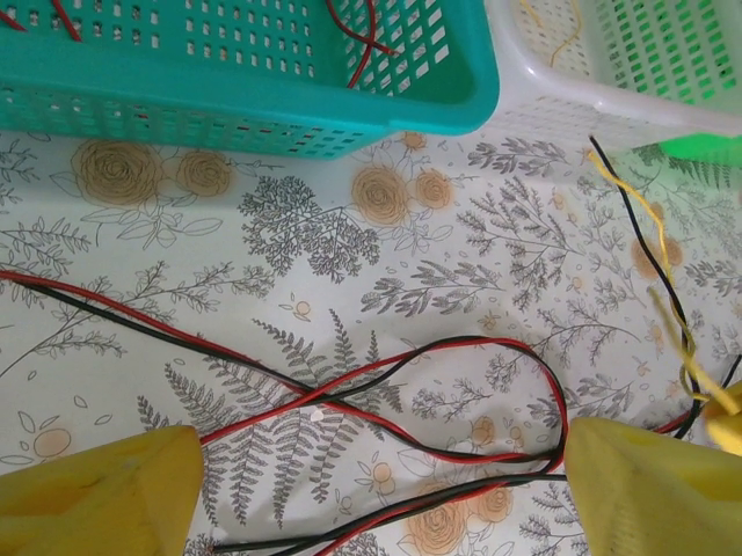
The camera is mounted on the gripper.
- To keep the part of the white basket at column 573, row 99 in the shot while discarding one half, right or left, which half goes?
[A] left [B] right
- [A]
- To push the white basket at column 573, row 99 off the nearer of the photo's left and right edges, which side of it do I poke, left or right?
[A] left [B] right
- [A]
